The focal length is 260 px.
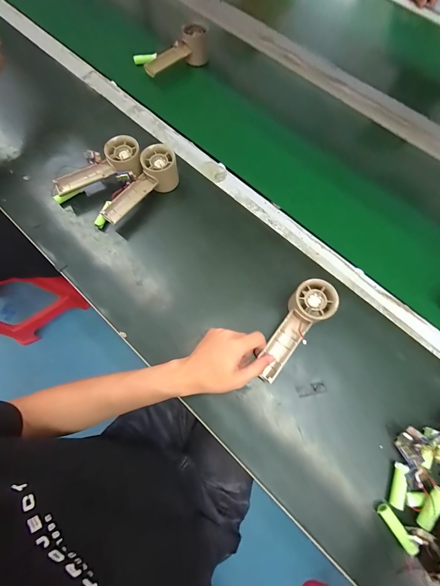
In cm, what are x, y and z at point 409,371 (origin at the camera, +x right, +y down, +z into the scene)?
(28.3, 11.7, 38.6)

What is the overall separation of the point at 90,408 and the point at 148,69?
64.7 centimetres

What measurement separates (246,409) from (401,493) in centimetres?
21.2

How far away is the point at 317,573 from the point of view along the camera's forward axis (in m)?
0.901

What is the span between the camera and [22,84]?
0.635 m

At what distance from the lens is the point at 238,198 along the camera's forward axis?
477 millimetres

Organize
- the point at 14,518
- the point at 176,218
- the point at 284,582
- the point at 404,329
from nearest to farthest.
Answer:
the point at 14,518 → the point at 404,329 → the point at 176,218 → the point at 284,582

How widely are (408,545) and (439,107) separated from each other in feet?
4.735

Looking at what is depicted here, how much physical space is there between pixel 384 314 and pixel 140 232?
0.433 metres

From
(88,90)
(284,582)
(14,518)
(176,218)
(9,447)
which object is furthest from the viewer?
(284,582)

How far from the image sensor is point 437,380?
38.2 cm

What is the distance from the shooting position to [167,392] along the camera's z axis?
332mm

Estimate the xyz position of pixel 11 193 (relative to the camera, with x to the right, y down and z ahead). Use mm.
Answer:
(-390, -186, 484)

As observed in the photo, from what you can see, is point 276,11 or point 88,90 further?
point 276,11

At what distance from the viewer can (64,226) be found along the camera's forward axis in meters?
0.458

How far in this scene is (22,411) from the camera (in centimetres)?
33.6

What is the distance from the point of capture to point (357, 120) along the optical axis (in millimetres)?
1035

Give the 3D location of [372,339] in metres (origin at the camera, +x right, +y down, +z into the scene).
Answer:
(0.234, 0.072, 0.398)

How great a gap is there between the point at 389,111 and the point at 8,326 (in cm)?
136.0

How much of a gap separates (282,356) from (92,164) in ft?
1.502

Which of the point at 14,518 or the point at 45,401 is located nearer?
the point at 14,518

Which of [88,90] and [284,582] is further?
[284,582]

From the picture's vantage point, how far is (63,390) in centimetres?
36.2
